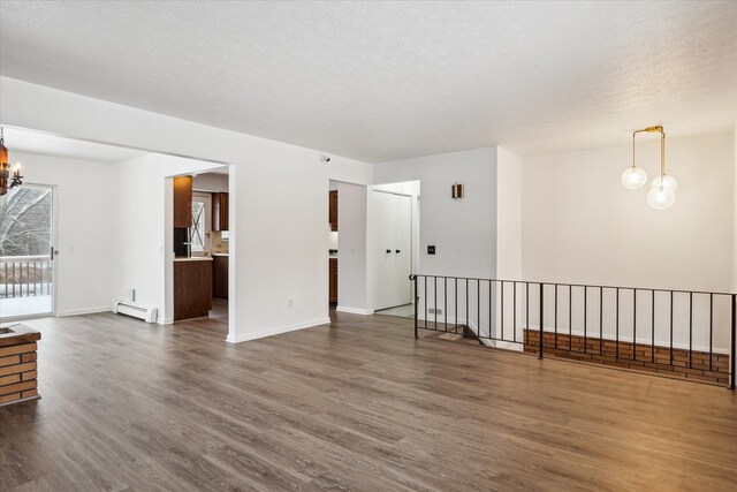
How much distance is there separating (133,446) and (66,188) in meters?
6.30

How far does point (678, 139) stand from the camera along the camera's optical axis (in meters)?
5.49

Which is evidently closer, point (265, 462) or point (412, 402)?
point (265, 462)

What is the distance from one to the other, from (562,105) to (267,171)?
3.56 meters

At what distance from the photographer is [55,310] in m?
7.16

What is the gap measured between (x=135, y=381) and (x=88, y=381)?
1.43 ft

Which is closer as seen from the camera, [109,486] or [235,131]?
[109,486]

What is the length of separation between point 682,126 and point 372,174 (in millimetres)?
4295

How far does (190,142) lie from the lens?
4.76 meters

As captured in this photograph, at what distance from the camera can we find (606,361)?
583cm

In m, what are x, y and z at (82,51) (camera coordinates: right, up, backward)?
(-1.97, 1.34, -2.94)

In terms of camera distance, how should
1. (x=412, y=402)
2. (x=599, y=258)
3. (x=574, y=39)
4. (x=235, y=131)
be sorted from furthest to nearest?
(x=599, y=258) > (x=235, y=131) > (x=412, y=402) > (x=574, y=39)

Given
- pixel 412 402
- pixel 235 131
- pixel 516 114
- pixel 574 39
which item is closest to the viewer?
pixel 574 39

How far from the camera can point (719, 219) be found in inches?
209

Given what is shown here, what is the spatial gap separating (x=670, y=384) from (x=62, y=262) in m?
8.64

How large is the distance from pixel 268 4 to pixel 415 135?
3.12 metres

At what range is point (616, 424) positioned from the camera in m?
2.94

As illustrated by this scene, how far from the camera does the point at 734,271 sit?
483 cm

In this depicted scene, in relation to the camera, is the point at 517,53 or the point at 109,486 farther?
the point at 517,53

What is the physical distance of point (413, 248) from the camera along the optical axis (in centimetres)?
837

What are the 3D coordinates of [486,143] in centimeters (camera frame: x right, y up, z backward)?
(159, 138, -573)

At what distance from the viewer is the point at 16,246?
22.6 ft

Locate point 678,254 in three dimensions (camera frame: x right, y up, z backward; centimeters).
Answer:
(405, -11, -557)
